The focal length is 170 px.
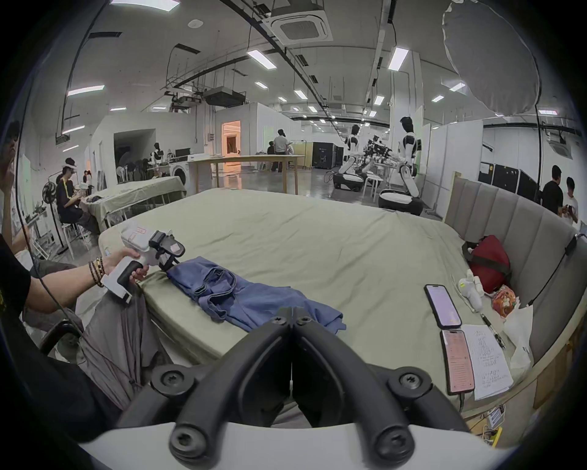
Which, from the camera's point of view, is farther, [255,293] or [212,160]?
[212,160]

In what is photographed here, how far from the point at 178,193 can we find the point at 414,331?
264.3 cm

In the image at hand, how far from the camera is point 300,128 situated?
7.302 metres

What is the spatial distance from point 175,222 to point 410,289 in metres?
1.039

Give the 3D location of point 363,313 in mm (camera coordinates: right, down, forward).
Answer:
(157, 175, 345)

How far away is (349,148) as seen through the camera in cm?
344.6

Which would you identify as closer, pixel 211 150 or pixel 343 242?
pixel 343 242

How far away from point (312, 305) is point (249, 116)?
26.244 ft

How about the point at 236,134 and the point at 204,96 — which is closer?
the point at 204,96

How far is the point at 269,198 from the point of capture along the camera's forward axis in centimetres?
120.8

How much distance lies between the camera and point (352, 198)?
10.590 ft

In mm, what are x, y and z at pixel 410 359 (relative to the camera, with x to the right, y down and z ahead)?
(226, 239, 226)

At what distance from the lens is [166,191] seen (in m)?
1.759

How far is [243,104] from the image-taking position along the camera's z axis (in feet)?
19.565

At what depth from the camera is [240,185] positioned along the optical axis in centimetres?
442.2

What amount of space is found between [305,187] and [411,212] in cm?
258.2

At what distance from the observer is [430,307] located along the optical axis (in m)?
0.334

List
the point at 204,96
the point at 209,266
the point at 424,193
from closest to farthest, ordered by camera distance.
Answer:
the point at 209,266, the point at 424,193, the point at 204,96

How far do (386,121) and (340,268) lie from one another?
885.3 centimetres

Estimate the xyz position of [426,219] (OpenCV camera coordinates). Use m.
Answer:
(0.918, -0.107, 0.963)

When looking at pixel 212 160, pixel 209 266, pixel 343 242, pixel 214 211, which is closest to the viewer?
pixel 209 266

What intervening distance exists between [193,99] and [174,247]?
849.1cm

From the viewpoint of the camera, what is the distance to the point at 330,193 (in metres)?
3.544
